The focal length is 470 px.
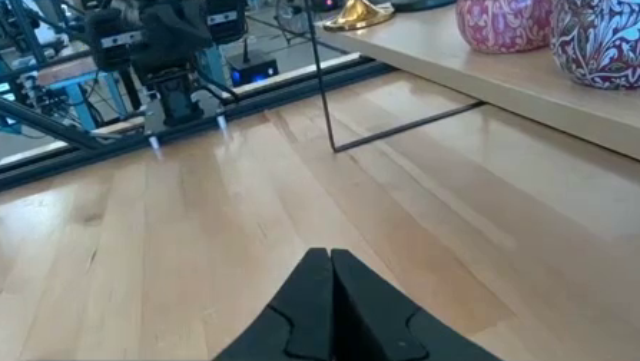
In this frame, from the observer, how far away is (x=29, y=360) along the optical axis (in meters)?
0.327

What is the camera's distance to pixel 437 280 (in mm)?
328

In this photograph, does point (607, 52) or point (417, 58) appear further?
point (417, 58)

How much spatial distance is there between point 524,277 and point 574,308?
3.6 centimetres

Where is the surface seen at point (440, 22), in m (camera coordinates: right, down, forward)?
(0.091, -0.121, 0.364)

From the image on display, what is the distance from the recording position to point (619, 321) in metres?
0.272

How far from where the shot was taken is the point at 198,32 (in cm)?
49.2

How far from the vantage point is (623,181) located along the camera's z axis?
39.1cm

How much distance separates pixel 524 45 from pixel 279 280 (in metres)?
0.230

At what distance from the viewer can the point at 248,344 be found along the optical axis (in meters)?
0.062

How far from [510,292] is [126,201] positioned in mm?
431

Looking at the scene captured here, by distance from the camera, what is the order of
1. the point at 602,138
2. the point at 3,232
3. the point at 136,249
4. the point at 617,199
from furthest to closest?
1. the point at 3,232
2. the point at 136,249
3. the point at 617,199
4. the point at 602,138

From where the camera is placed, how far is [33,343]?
34.3 centimetres

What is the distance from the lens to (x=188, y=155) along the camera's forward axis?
63.3 cm

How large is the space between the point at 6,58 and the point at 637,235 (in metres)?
2.394

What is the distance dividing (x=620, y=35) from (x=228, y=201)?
0.387 meters

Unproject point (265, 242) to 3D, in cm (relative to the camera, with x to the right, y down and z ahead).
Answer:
(-4.9, 5.5, 40.6)

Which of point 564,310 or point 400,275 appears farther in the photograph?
point 400,275

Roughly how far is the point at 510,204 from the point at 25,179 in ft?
2.171

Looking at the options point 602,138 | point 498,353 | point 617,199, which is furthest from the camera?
point 617,199

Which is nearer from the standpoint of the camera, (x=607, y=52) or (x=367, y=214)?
(x=607, y=52)

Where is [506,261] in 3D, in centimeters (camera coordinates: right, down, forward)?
(13.0, 5.7, 33.2)

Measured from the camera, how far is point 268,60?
107.94 inches
